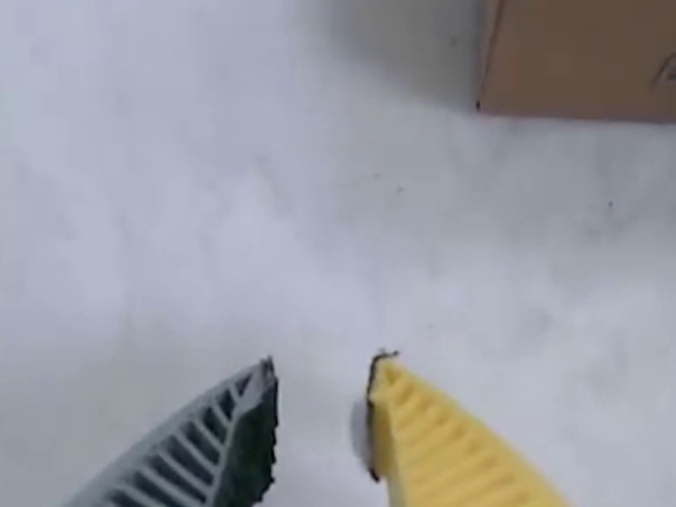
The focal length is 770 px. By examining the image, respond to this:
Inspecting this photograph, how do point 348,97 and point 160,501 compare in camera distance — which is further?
point 348,97

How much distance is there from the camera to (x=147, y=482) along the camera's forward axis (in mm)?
98

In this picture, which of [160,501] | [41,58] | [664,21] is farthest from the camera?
[41,58]

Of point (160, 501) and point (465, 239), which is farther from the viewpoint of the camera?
point (465, 239)

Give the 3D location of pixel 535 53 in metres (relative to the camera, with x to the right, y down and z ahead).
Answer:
(0.039, -0.039, 0.152)

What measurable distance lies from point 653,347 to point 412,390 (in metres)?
0.060

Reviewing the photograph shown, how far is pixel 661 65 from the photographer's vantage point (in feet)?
0.501

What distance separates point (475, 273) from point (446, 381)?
0.024 meters

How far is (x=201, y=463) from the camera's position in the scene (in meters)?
0.102

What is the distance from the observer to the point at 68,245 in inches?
6.71

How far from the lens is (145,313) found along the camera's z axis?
16.5 cm

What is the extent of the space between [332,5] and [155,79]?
46 millimetres

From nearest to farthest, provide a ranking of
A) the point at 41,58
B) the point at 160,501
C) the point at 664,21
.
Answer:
1. the point at 160,501
2. the point at 664,21
3. the point at 41,58

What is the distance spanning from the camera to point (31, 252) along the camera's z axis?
17.0 centimetres

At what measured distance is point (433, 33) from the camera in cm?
18.2

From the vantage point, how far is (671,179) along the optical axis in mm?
168

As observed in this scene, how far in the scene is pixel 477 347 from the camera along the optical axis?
0.160m

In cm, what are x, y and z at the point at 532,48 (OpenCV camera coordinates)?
(3.8, -4.0, 15.1)

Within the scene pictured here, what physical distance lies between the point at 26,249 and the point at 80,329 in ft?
0.075

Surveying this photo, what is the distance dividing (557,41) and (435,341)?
6.4 centimetres

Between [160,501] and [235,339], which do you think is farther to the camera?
[235,339]

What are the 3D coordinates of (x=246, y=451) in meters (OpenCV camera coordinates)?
(-0.013, 0.028, 0.110)

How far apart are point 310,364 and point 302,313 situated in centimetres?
1.1
